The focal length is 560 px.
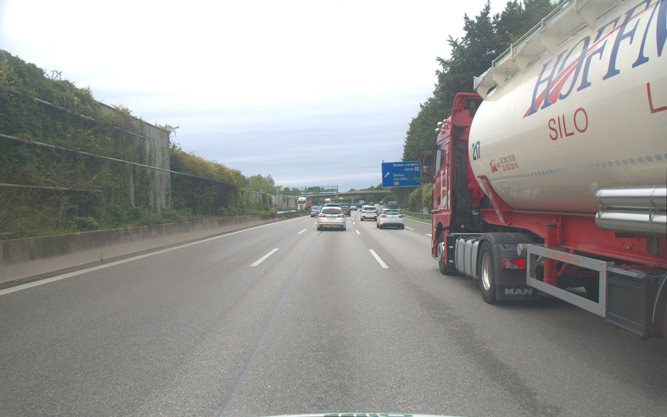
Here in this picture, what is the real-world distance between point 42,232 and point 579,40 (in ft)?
38.6

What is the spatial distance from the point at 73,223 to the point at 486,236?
10871mm

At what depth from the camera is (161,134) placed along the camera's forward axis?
2401 centimetres

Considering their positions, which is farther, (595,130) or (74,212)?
(74,212)

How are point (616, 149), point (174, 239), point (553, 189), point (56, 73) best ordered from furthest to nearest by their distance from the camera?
point (174, 239)
point (56, 73)
point (553, 189)
point (616, 149)

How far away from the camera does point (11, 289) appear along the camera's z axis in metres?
9.96

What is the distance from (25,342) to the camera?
618 cm

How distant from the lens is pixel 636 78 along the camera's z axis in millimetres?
4719

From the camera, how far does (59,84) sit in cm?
1502

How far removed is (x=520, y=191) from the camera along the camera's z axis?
856cm

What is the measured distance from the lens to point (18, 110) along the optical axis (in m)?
12.6

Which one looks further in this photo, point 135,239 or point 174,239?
point 174,239

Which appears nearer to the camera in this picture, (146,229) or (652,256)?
(652,256)

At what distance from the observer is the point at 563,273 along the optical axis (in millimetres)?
6375

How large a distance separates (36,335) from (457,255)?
25.1ft

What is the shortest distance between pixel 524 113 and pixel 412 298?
11.6 feet

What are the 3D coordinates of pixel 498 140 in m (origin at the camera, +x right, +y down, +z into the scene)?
(2.43, -0.93, 8.55)

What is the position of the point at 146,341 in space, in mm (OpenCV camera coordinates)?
(-2173, 1467, 6330)

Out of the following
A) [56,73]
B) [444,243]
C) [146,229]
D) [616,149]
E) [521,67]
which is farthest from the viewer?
[146,229]

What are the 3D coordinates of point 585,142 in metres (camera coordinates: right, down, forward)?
(2.55, -0.62, 5.82)

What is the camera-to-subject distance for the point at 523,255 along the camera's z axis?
7.71 m

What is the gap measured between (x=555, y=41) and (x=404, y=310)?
4051 millimetres

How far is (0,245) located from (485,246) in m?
9.01
